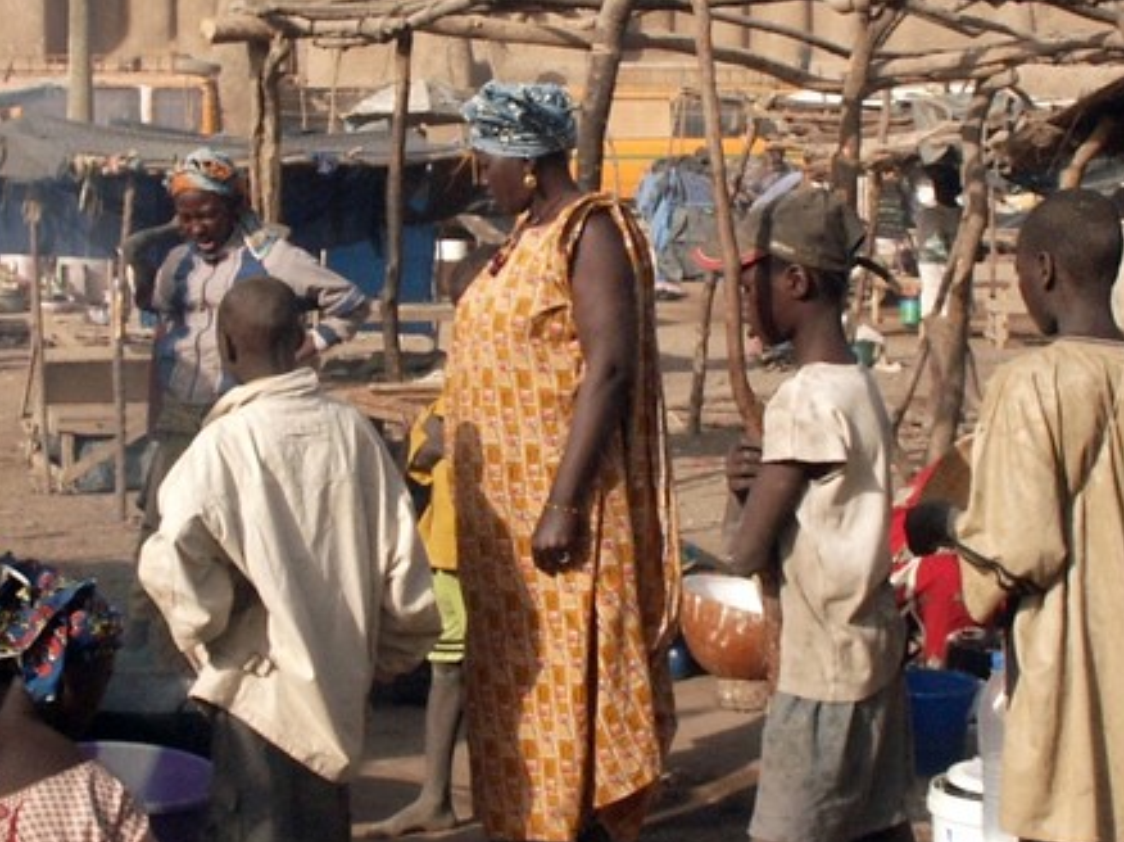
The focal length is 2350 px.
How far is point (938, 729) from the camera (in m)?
5.922
